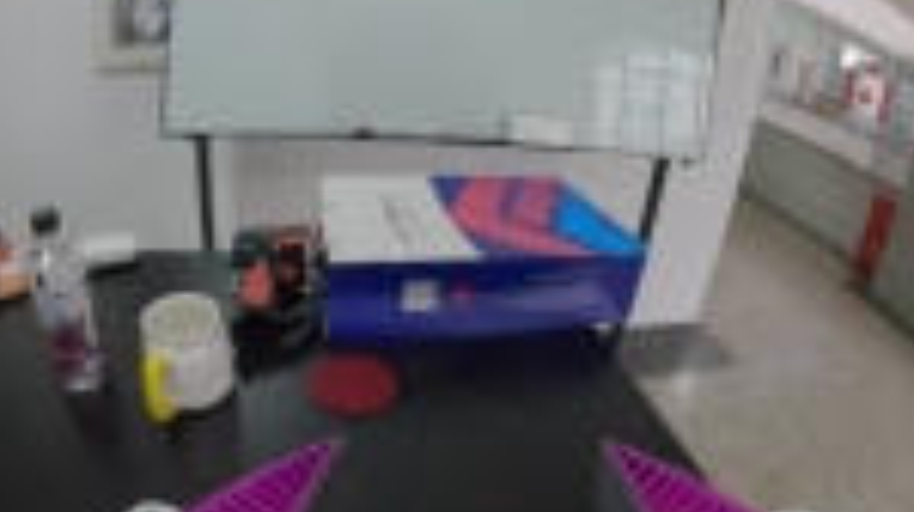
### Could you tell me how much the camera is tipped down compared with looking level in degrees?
25

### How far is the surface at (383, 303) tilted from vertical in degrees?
8

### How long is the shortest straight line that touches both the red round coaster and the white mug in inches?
3

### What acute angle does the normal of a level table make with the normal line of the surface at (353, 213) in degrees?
4

